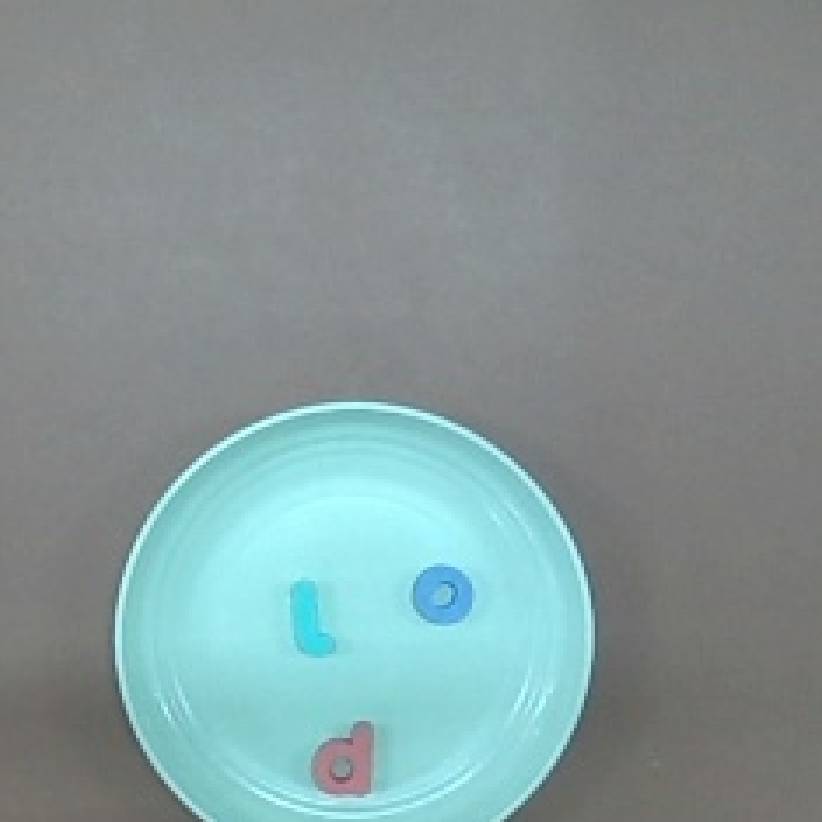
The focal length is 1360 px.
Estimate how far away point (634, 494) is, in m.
0.576
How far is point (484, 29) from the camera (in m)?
0.552
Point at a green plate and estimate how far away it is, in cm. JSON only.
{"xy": [355, 599], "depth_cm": 57.7}
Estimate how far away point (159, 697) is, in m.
0.570
